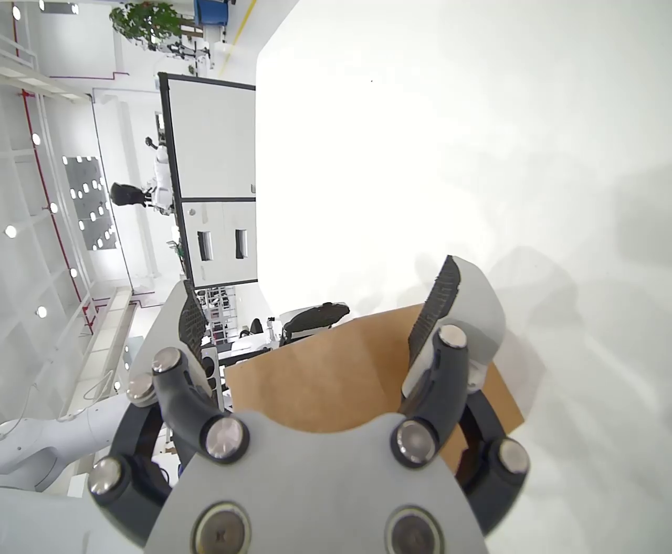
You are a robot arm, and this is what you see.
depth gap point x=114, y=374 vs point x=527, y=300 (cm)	457.5
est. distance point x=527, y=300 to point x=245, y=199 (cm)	95.1
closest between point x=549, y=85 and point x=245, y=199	point x=549, y=85
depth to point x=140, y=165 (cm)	506.7
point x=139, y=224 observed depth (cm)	513.8
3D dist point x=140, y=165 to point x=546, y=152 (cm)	669.3
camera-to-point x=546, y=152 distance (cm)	11.0
